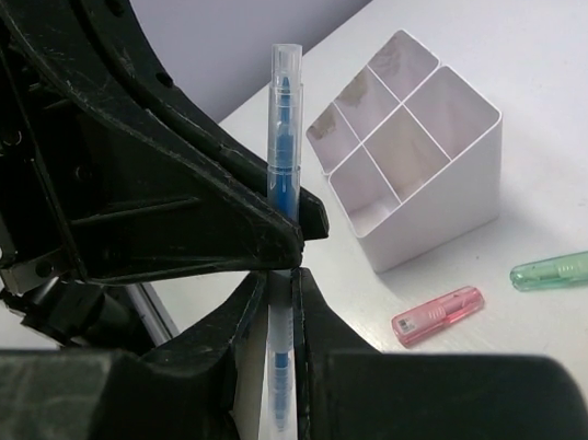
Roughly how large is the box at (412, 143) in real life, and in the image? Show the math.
Physical span ≈ 21.8 cm
Opposite edges: (371, 61), (458, 235)
Span in the image = √((458 - 371)² + (235 - 61)²) = 195 px
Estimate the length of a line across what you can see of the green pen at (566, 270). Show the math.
Physical span ≈ 2.6 cm
Opposite edges: (564, 255), (568, 285)
Span in the image = √((568 - 564)² + (285 - 255)²) = 30 px
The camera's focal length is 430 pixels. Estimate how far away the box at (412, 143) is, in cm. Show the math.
Depth = focal length · physical span / span in the image = 430 · 21.8 / 195 = 48.1 cm
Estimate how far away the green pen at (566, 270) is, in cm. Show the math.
Depth = focal length · physical span / span in the image = 430 · 2.6 / 30 = 37.3 cm
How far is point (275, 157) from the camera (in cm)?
12.5
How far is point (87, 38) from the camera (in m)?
0.14
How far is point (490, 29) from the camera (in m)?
0.62
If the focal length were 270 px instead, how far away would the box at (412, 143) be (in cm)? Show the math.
Depth = focal length · physical span / span in the image = 270 · 21.8 / 195 = 30.2 cm
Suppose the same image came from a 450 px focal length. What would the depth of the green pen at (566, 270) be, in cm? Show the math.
Depth = focal length · physical span / span in the image = 450 · 2.6 / 30 = 39.0 cm
